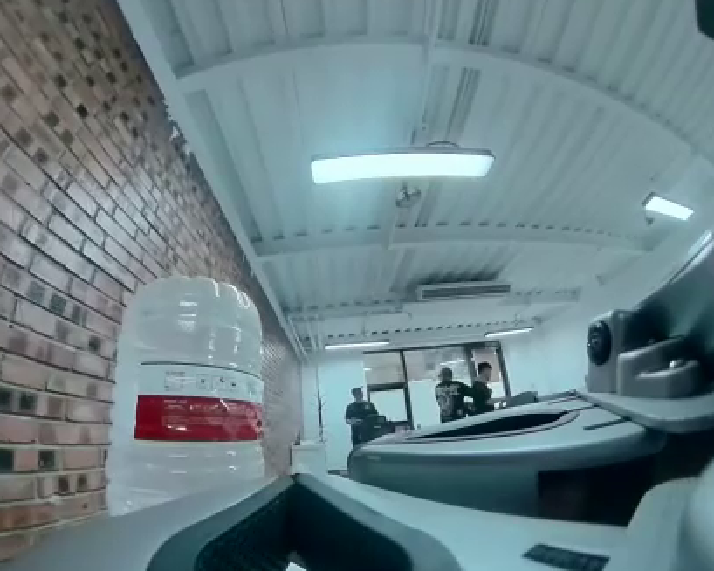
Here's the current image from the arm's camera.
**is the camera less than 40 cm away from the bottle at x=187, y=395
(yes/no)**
yes

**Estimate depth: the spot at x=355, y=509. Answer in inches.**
2.5 in

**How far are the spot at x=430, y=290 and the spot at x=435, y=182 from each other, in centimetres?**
168.3 cm

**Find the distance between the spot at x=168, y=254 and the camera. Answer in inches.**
36.1 in

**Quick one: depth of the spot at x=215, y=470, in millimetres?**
233 mm

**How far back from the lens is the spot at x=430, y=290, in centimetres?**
372.2 cm

